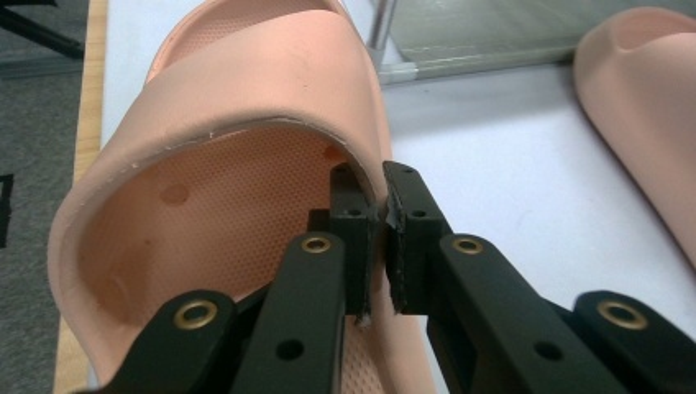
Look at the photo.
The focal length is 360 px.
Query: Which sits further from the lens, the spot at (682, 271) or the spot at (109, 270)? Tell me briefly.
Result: It's the spot at (682, 271).
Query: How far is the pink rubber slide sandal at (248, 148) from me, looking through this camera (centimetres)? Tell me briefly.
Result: Estimated at 14.2 centimetres.
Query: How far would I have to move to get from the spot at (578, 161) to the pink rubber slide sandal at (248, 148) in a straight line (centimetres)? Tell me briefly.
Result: Roughly 18.8 centimetres in a straight line.
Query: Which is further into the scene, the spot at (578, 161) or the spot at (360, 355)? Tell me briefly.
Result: It's the spot at (578, 161).
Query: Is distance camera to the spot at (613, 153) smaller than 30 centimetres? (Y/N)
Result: Y
